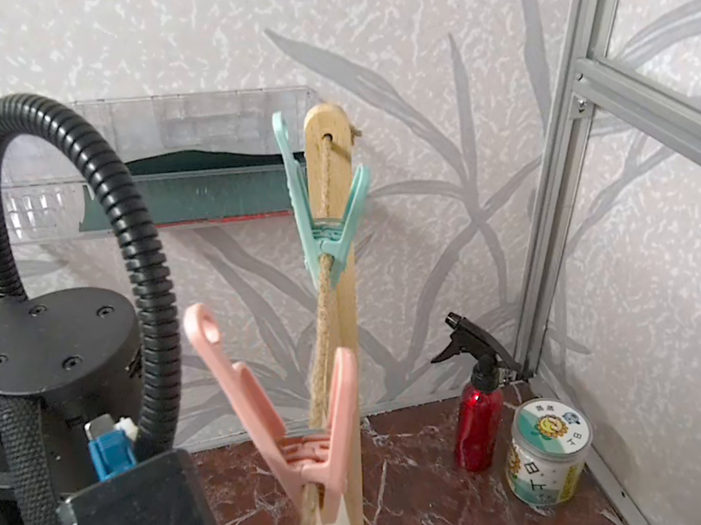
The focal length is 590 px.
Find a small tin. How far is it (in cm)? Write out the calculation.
Location: (551, 428)
Opposite edges: (510, 448), (586, 459)
Size in the image = √((586 - 510)² + (459 - 448)²) = 77 px
True size ≈ 8.0 cm
Distance from the camera = focal length × true size / size in the image = 590 × 8.0 / 77 = 61.3 cm
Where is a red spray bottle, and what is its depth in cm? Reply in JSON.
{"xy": [470, 341], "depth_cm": 63.8}
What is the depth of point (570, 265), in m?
0.748
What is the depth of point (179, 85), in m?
0.572
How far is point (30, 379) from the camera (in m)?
0.186
